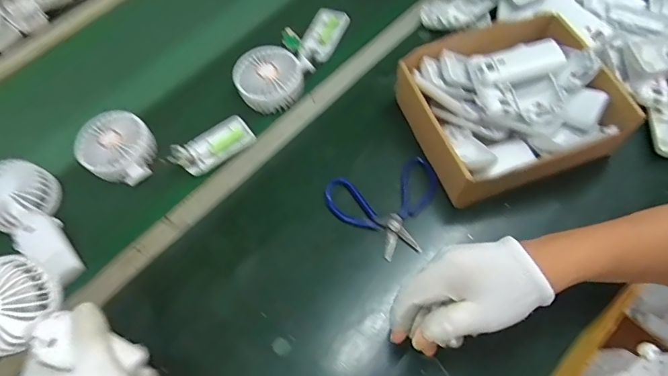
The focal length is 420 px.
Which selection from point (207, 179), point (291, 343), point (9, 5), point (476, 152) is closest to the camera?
point (291, 343)

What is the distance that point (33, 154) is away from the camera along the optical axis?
0.615m

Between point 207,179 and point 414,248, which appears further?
point 207,179

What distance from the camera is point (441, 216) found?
486mm

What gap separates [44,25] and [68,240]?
1.367 feet

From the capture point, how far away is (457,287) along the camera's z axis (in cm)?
33.2

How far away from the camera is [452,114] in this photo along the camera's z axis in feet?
1.677

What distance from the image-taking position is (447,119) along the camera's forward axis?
51.9 centimetres

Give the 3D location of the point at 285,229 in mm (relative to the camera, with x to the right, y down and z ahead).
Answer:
(-57, 48, 492)

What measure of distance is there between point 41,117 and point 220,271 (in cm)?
38.4

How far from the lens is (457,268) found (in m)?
0.335

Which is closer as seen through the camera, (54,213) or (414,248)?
(414,248)

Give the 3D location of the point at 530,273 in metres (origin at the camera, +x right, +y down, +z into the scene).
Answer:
(0.151, 0.066, 0.325)

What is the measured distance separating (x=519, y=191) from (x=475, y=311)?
8.42 inches

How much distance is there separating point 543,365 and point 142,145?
0.523 meters

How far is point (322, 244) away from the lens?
0.485 metres

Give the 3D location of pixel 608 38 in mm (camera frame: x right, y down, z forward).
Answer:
(345, -188, 532)

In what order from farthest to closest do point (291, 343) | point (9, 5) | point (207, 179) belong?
point (9, 5) → point (207, 179) → point (291, 343)

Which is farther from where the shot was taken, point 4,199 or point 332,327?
point 4,199

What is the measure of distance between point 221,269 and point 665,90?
0.565 m

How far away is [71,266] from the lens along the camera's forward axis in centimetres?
48.9

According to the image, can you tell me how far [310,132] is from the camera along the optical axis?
0.541 m

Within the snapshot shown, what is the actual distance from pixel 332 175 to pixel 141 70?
14.69 inches
